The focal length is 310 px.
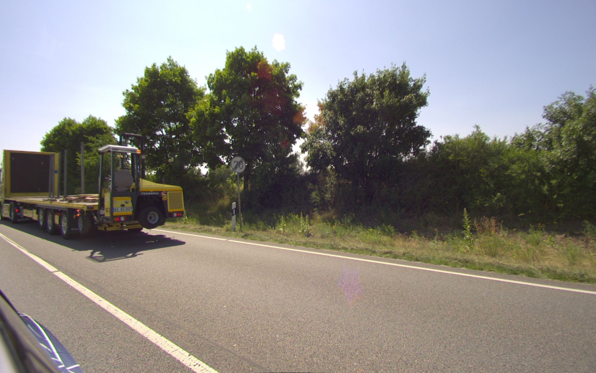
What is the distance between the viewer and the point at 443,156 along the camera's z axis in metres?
11.0

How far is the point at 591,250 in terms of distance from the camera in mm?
6831

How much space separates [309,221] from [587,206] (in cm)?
871

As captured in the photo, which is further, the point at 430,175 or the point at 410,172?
the point at 410,172

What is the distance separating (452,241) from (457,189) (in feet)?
8.00

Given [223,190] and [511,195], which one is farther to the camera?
[223,190]

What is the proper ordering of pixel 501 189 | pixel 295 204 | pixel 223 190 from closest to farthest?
pixel 501 189 < pixel 295 204 < pixel 223 190

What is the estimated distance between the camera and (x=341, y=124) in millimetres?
12626

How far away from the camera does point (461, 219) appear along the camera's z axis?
1026 centimetres

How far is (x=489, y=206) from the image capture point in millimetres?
9920

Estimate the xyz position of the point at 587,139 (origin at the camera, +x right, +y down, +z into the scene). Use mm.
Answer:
(8040, -1224, 8468)

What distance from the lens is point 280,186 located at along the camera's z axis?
1607cm

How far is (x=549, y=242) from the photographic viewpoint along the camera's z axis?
26.0 ft

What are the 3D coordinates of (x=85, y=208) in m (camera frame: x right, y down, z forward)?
(-5.79, 0.62, 8.61)

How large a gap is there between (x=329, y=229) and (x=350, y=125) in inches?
181

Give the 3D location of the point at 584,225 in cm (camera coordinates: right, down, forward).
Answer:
(800, 107, 852)

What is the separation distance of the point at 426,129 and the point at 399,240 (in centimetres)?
573

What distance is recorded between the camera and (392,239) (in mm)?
8596

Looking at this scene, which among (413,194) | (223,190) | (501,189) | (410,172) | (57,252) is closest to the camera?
(57,252)

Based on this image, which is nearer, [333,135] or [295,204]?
[333,135]

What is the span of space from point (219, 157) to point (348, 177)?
28.1 feet

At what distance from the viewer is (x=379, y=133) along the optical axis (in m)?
12.4

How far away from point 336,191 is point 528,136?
23.2ft
